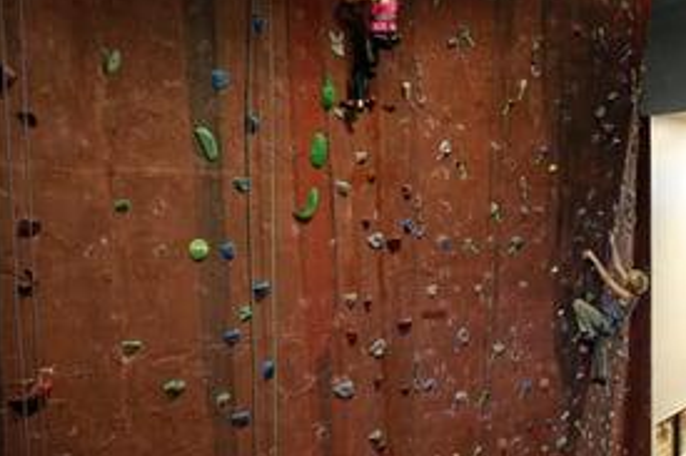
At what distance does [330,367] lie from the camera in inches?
183

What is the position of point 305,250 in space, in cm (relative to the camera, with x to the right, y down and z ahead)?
(-19, 12, 454)

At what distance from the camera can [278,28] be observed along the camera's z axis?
4463 millimetres

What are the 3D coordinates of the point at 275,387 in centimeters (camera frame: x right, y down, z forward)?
(-33, 79, 432)

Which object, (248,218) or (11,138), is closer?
(11,138)

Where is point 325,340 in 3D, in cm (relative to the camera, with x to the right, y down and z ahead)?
(-9, 59, 463)

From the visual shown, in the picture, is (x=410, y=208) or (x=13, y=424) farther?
(x=410, y=208)

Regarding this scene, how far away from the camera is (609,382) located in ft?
24.5

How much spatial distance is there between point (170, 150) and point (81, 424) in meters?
1.23

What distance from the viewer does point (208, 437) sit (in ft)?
13.0

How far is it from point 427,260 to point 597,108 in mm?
2215

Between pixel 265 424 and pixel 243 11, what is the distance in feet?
6.47

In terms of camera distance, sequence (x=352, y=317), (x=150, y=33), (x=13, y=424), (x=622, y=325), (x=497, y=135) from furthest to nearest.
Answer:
(x=622, y=325) > (x=497, y=135) > (x=352, y=317) > (x=150, y=33) > (x=13, y=424)

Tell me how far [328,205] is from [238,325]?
2.97ft

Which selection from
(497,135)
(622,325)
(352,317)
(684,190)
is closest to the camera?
(352,317)

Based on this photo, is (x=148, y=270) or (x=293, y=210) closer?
(x=148, y=270)

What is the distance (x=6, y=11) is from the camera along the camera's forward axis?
3281 millimetres

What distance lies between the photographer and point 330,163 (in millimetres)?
4730

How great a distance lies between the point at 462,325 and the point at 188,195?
240 cm

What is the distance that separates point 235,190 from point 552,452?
3.70m

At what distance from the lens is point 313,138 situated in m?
4.61

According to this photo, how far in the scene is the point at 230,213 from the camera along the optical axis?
4142 millimetres

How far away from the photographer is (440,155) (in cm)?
549
